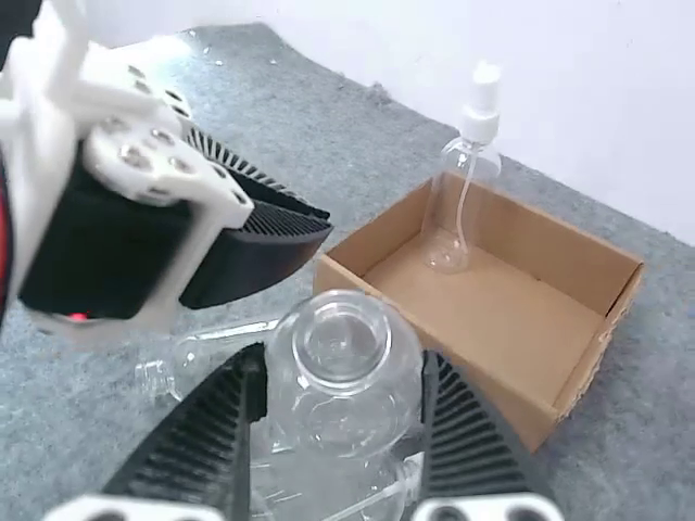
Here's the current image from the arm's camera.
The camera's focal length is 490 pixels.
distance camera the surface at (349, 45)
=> around 0.610 metres
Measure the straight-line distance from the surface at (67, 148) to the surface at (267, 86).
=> around 0.544 metres
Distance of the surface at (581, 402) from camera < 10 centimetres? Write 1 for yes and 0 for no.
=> 0
